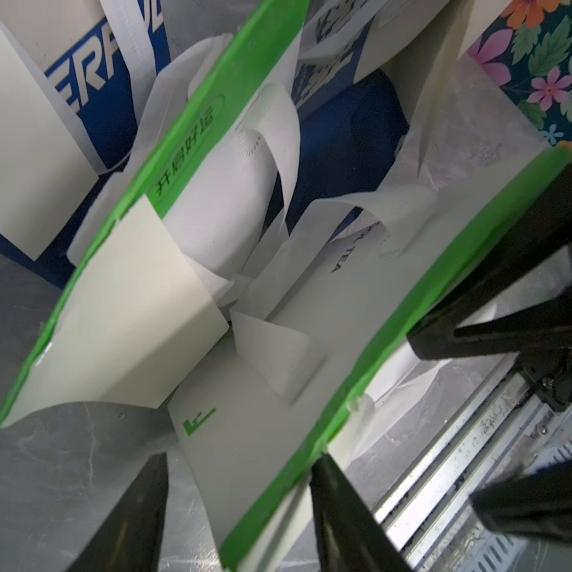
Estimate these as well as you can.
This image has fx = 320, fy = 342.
Query: Please estimate how far the white strap near (141, 62) lies ahead of the gripper tips along its pointing axis. Answer in inches. A rough figure will do. Say it as you would aloud.
Result: Eight inches.
Query: Left or right: which way must the jaws travel to line up with the white strap near (141, 62)?
Result: Left.
Query: From the gripper's perspective, how far above or below its aim is the white strap near (141, 62)? Answer in inches. A rough figure will do. Say it as you would aloud.
Result: Up: five inches.
